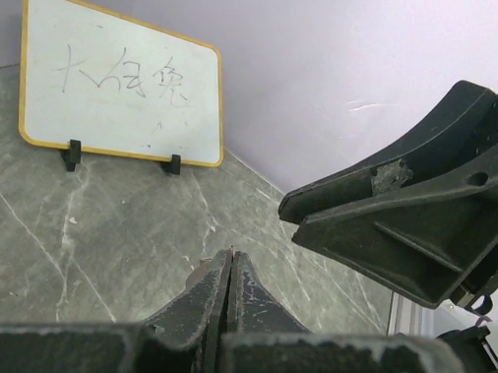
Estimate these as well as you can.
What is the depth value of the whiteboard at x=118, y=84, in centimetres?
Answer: 55.1 centimetres
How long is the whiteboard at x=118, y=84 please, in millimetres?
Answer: 298 millimetres
